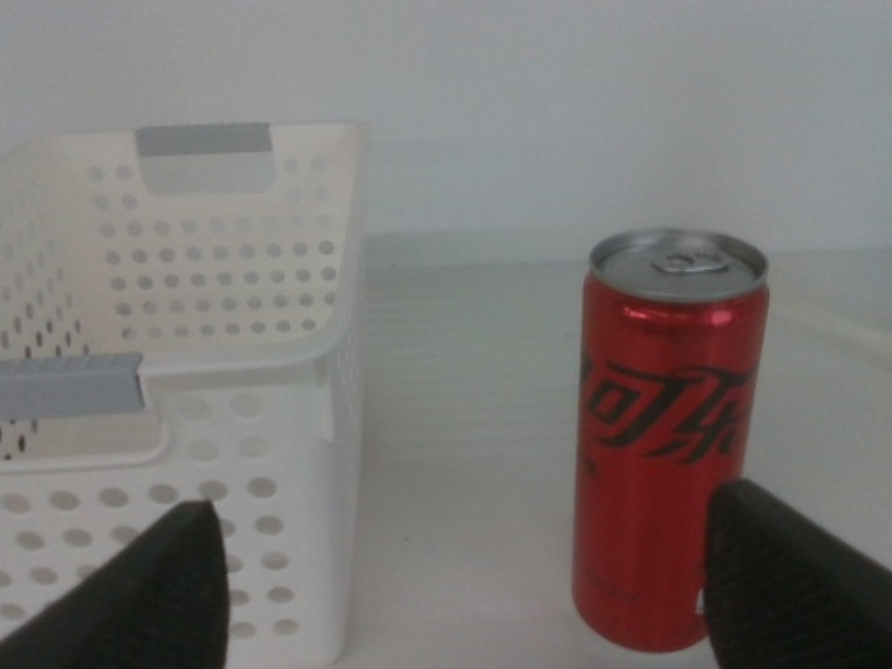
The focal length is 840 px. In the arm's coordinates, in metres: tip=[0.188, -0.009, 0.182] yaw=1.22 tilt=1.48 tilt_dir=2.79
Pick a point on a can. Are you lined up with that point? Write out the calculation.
Can: at (668, 441)
Going straight down, the gripper lands: below the image
Gap right in the image ≈ 0.061 m
Gap up in the image ≈ 0.120 m
Image right, in the arm's axes = (cos(yaw), sin(yaw)) = (cos(1.22), sin(1.22)) = (0.344, 0.939)
Image up, in the arm's axes = (-sin(yaw), cos(yaw)) = (-0.939, 0.344)
Move = gap right × image right + gap up × image up = 0.061 × (0.344, 0.939) + 0.120 × (-0.939, 0.344) = (-0.092, 0.099) m
Target = tip + move = (0.188, -0.009) + (-0.092, 0.099) = (0.096, 0.090) m
Distance to move = √((-0.092)² + 0.099²) = 0.135 m
Lined up (within 0.02 m)? 0.135 ≥ 0.02, so no
